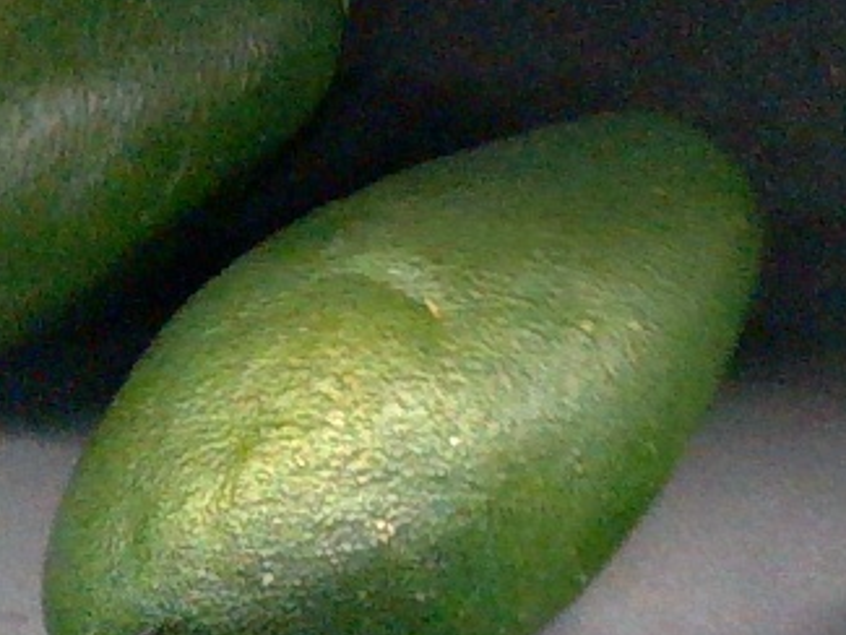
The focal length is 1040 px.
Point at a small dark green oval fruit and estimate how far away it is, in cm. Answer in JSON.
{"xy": [402, 428], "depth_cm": 9.8}
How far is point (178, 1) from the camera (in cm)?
11.7
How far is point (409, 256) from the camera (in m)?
0.11
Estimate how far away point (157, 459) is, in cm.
10.0
